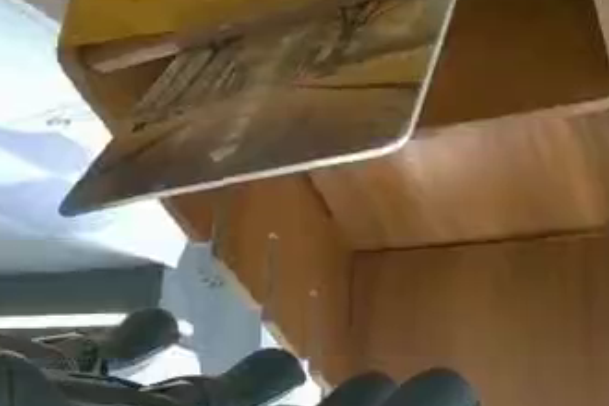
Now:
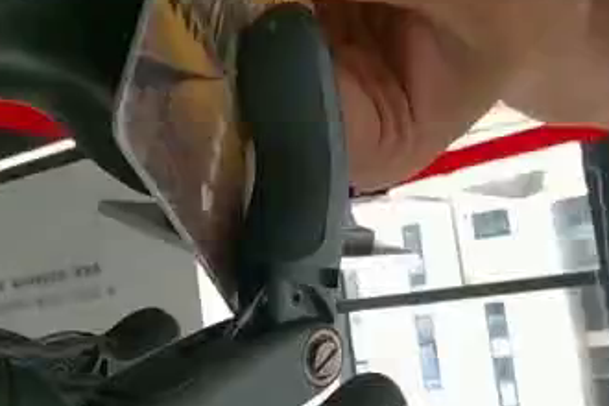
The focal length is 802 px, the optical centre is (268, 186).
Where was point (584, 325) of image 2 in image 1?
out of view
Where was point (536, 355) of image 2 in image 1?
out of view
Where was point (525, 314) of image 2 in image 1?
out of view
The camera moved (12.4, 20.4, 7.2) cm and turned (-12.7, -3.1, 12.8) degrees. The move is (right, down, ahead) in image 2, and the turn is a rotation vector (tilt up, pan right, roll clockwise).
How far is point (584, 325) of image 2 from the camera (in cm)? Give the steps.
Same point in image 1: out of view, so can't triangulate
Depth by eye ≈ 338.7 cm
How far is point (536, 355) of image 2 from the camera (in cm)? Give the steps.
Same point in image 1: out of view, so can't triangulate
Depth by eye ≈ 348.7 cm
